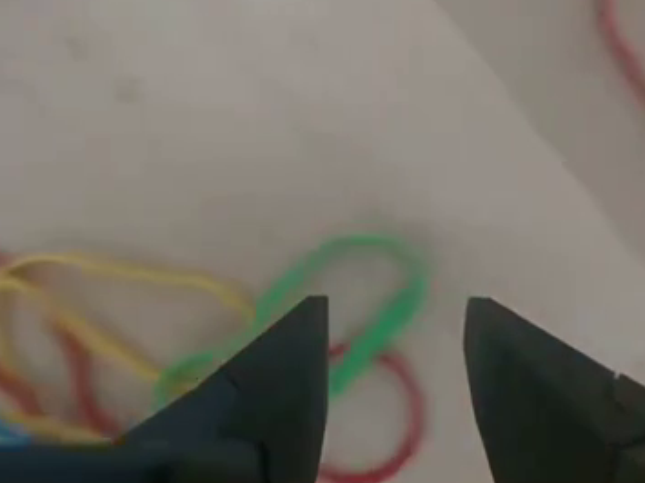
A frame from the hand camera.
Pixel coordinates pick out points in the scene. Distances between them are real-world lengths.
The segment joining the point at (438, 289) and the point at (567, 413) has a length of 74mm.
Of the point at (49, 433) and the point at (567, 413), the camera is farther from the point at (49, 433).
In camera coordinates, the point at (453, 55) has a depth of 135mm.
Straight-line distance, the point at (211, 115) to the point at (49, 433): 87mm.
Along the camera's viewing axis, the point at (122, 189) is 140mm out.
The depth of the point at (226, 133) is 138mm.
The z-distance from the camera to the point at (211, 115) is 138mm.
